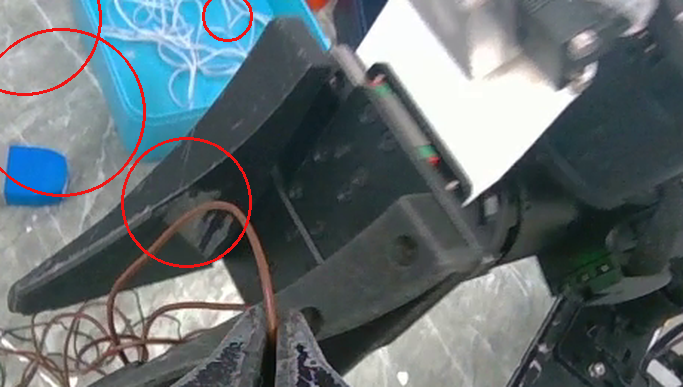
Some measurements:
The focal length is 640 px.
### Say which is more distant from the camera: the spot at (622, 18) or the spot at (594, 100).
the spot at (594, 100)

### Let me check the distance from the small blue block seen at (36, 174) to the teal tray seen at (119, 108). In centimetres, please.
8.0 centimetres

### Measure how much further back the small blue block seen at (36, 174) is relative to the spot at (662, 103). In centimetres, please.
26.9 centimetres

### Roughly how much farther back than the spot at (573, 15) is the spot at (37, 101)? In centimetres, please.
37.4 centimetres

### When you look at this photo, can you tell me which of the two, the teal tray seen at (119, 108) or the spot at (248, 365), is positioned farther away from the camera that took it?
the teal tray seen at (119, 108)

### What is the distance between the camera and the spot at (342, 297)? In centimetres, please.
16.4 centimetres

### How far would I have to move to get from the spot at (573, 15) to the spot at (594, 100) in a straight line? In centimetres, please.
6.8 centimetres

